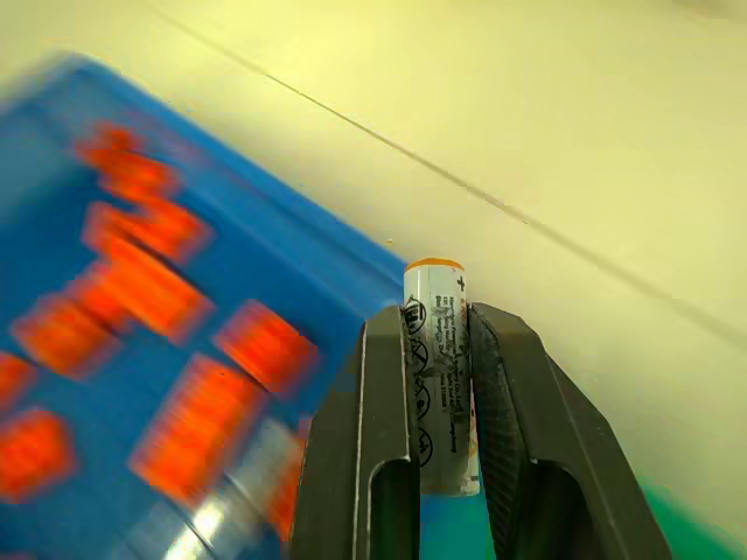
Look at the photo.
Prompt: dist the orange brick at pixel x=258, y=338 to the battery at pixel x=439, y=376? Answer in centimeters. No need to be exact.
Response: 16 cm

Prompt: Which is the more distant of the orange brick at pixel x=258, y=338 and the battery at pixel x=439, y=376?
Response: the orange brick

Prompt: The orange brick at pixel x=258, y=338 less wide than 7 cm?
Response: yep

